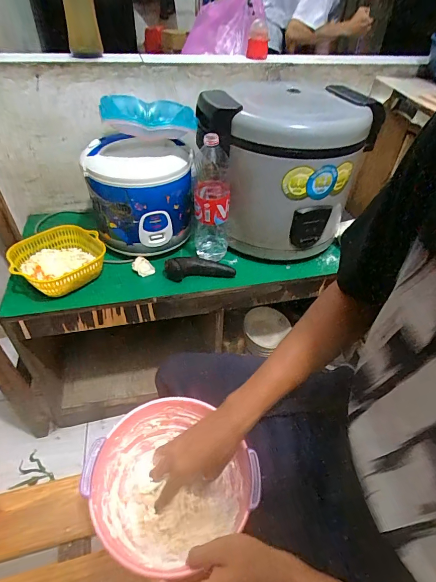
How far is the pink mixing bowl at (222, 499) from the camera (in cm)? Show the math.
Edge pixels: (115, 560), (244, 442)
True span: about 24.2 cm
Span in pixels = sqrt((244 - 115)^2 + (560 - 442)^2) = 175 px
Focal length: about 340 px
Depth = focal length * true span / span in pixels = 340 * 24.2 / 175 = 47.0 cm
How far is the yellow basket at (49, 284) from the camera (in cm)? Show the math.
Edge pixels: (6, 261), (104, 261)
True span: about 23.6 cm
Span in pixels = 104 - 6 = 98 px
Depth = focal length * true span / span in pixels = 340 * 23.6 / 98 = 81.9 cm
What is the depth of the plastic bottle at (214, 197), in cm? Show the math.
Edge pixels: (211, 132), (211, 260)
True span: about 31.1 cm
Span in pixels = 260 - 132 = 128 px
Depth = focal length * true span / span in pixels = 340 * 31.1 / 128 = 82.6 cm
